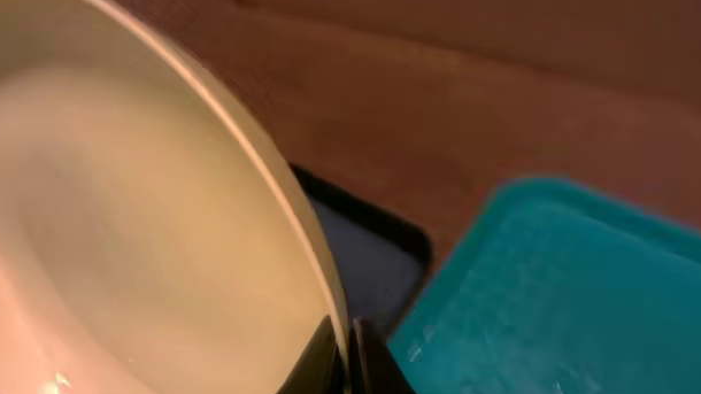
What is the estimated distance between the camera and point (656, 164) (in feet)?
1.088

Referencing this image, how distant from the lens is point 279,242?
0.334ft

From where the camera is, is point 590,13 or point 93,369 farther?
point 590,13

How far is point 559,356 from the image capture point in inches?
10.14

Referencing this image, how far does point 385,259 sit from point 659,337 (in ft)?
0.646

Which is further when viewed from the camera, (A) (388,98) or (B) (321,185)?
(A) (388,98)

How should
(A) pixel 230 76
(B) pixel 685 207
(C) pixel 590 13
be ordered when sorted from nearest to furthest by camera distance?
(B) pixel 685 207
(C) pixel 590 13
(A) pixel 230 76

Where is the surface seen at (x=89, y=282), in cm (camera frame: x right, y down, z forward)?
(-9.8, 3.2, 13.7)

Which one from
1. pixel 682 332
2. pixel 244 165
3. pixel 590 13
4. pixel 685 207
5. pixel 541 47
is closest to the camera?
pixel 244 165

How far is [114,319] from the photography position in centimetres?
13.8

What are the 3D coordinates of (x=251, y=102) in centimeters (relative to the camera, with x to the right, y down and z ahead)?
(-13.3, -12.5, 49.5)

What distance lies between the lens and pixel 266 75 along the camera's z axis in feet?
1.725

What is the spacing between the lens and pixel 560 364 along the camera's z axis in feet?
0.835

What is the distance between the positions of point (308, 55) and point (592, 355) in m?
0.477

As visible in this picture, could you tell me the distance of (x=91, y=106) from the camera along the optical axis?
4.25 inches

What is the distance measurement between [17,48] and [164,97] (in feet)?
0.172

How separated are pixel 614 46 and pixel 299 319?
435 millimetres

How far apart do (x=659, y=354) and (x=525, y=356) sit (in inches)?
3.28

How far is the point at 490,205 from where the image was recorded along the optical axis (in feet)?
1.093

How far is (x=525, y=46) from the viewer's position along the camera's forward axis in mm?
434

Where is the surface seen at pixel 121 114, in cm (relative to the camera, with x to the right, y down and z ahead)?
(-6.6, -2.4, 10.5)

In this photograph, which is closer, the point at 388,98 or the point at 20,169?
the point at 20,169

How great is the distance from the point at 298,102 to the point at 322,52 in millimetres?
107
